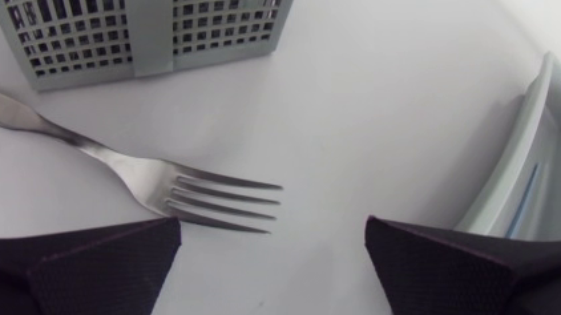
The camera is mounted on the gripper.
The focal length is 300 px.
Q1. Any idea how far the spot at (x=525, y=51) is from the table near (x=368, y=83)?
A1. Just about 15.5 inches.

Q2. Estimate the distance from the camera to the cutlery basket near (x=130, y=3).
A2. The depth is 4.0 inches.

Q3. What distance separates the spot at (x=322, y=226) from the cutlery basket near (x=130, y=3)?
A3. The distance is about 5.0 inches.

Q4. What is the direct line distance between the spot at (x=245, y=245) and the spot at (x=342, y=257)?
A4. Straight line: 1.7 inches.

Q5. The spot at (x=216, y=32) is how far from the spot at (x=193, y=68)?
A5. ~1.0 inches

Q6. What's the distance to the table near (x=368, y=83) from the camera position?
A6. Somewhere near 7.3 inches.

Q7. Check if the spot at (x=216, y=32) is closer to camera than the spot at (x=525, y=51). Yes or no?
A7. Yes.

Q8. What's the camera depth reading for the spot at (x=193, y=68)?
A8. That's 6.1 inches.

